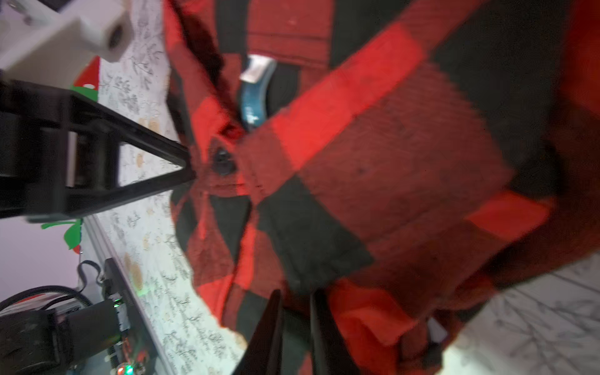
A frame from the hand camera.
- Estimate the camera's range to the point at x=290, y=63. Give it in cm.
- The camera is 8.5 cm from the point at x=290, y=63.
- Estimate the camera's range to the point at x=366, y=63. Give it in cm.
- The camera is 6.4 cm from the point at x=366, y=63.
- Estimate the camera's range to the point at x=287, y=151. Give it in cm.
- The camera is 7.9 cm from the point at x=287, y=151.
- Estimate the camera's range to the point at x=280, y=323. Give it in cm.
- The camera is 7.8 cm from the point at x=280, y=323.
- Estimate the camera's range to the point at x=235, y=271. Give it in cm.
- The camera is 10.7 cm from the point at x=235, y=271.
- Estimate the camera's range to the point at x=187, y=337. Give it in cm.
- The camera is 23.4 cm from the point at x=187, y=337.
